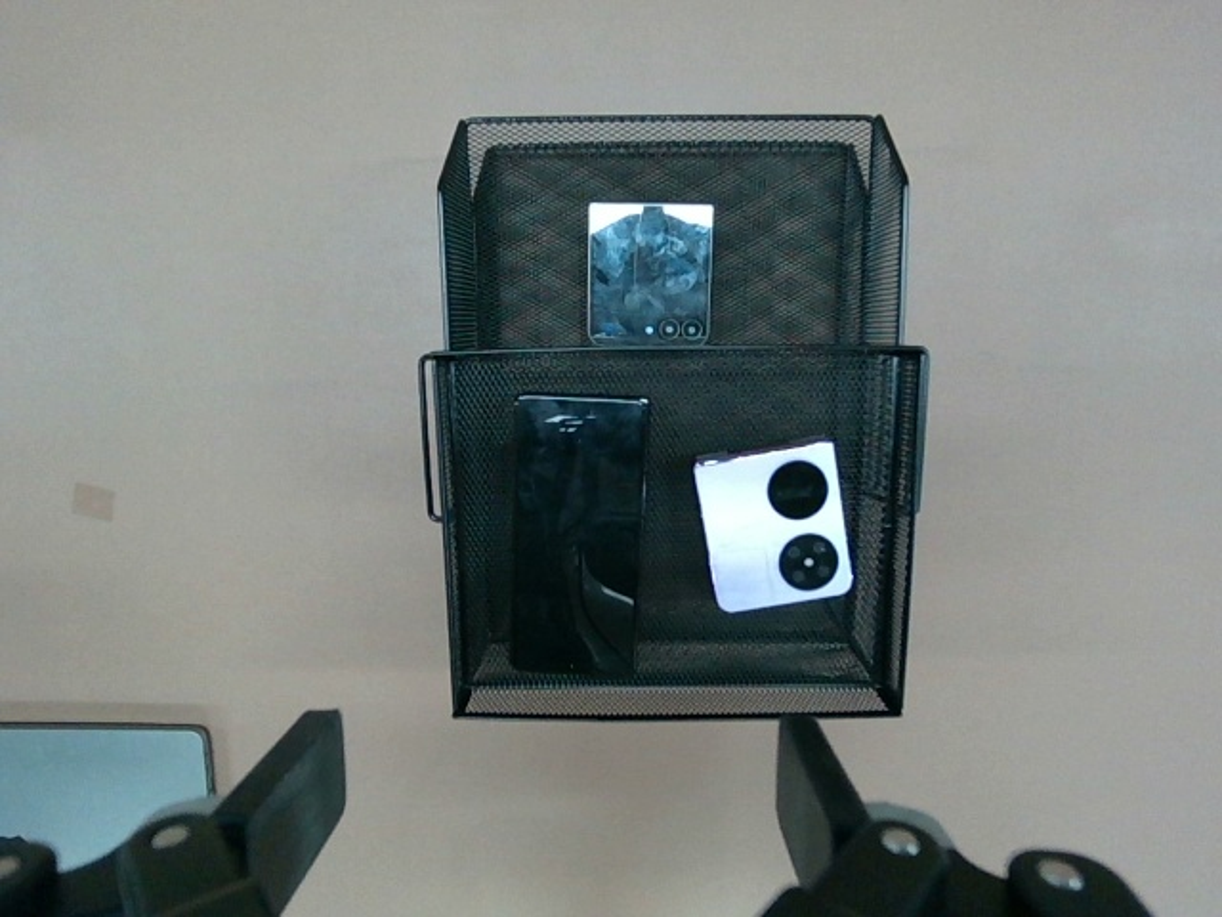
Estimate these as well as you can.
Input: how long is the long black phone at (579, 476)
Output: About 0.154 meters.
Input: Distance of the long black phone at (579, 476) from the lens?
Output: The long black phone at (579, 476) sits about 0.393 meters away.
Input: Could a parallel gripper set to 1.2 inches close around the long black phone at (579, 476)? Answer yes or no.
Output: no
